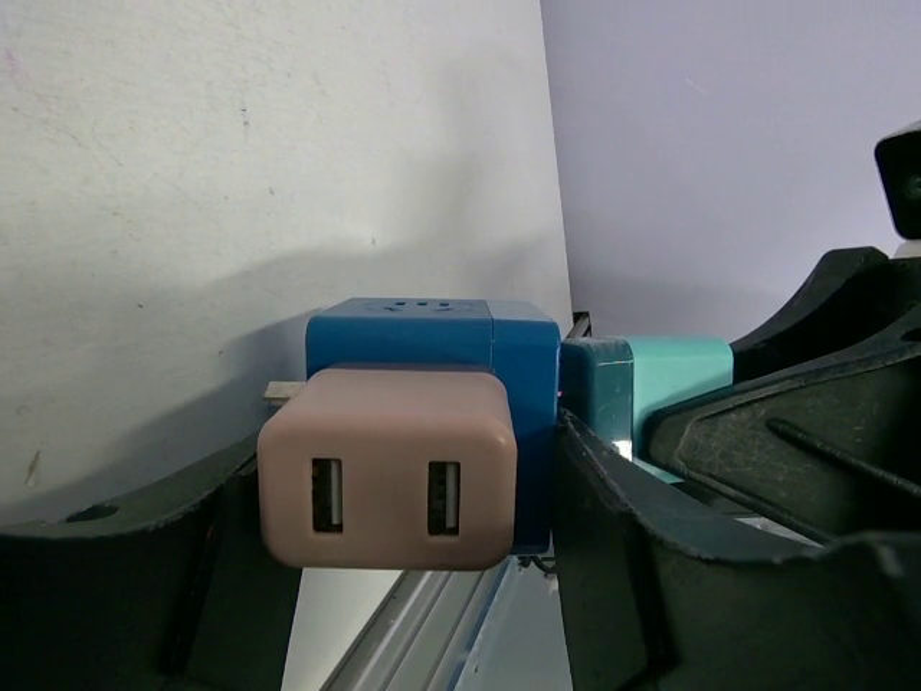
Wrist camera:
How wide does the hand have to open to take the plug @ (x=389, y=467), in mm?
41 millimeters

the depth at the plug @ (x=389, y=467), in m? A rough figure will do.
0.09 meters

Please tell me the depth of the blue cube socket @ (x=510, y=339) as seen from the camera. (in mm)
119 millimeters

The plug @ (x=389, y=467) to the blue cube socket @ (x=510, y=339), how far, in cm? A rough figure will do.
4 centimeters

